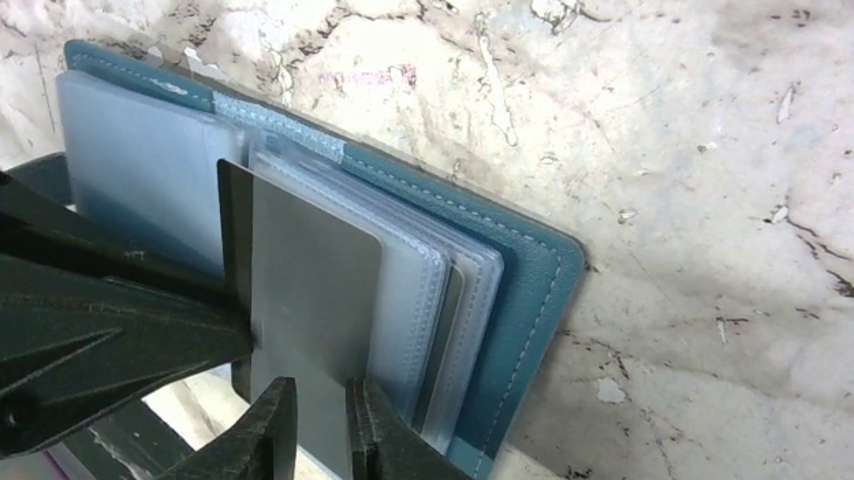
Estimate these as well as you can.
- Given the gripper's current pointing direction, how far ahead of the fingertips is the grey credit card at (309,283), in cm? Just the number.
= 1.8
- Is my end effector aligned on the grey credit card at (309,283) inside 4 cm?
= Yes
